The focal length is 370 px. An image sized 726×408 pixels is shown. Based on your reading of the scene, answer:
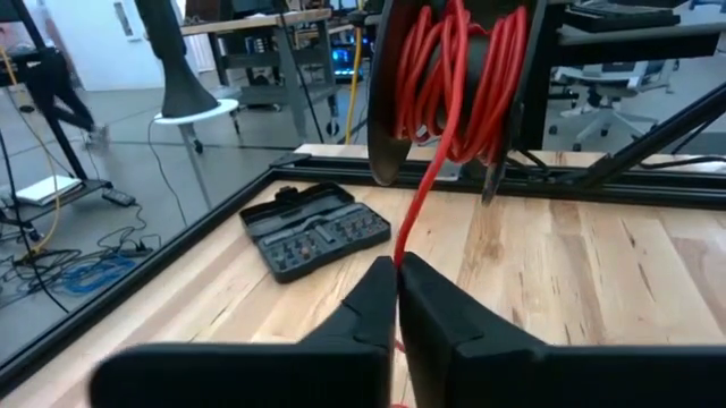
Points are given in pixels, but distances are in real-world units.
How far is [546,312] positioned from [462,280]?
0.086m

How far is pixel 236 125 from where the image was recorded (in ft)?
12.393

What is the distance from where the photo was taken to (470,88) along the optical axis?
0.313 ft

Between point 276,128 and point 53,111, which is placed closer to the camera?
point 53,111

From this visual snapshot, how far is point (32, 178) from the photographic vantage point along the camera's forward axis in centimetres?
260.6

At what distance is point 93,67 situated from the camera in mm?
4819

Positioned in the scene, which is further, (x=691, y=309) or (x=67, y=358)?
(x=67, y=358)

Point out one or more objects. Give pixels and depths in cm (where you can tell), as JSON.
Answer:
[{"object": "red wire", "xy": [423, 193]}, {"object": "black tool case", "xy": [314, 229], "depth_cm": 48.5}, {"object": "reel", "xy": [454, 79], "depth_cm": 9.2}]

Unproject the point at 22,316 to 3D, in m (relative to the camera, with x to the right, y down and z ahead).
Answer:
(-1.520, 0.483, 1.609)

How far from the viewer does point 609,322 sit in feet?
1.073

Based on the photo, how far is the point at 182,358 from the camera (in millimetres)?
34

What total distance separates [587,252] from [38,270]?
2475 millimetres

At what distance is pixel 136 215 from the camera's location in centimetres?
235.2

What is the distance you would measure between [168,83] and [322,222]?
162.2cm

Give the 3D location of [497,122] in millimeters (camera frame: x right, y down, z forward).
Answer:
(33, -21, 93)

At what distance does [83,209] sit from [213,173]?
0.885 meters

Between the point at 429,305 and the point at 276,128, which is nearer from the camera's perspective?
the point at 429,305

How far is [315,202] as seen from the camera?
0.578 meters
